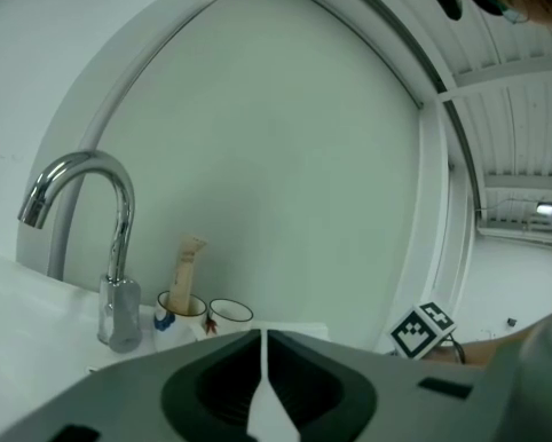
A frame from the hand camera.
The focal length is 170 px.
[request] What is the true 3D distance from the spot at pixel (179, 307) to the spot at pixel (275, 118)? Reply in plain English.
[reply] 58.5 cm or so.
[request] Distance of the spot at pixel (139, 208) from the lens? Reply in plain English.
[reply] Somewhere near 35.9 cm.
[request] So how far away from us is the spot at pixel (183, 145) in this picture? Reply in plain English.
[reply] It's about 41.2 cm away.
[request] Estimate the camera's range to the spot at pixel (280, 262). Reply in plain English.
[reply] Approximately 53.8 cm.
